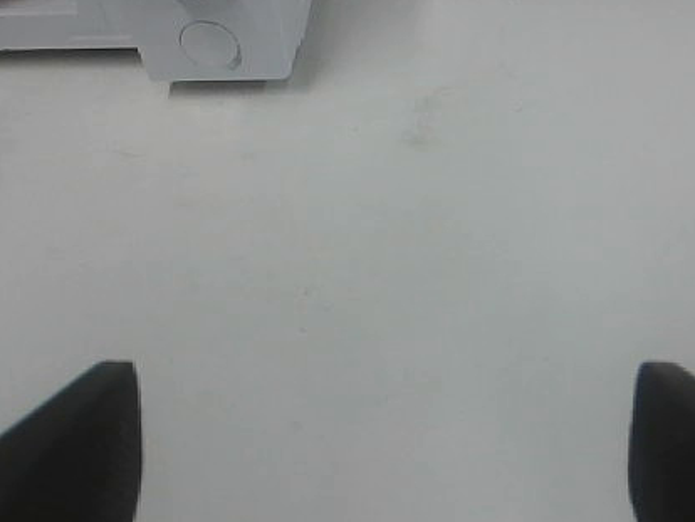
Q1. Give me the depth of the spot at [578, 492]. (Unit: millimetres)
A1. Approximately 367 millimetres.

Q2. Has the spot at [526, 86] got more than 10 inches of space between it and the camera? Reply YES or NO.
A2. YES

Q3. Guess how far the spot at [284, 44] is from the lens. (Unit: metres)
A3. Close to 0.51 metres.

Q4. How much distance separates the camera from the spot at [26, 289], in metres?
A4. Somewhere near 0.47 metres.

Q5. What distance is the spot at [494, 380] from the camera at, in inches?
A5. Approximately 16 inches.

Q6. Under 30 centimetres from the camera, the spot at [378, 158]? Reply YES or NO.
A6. NO

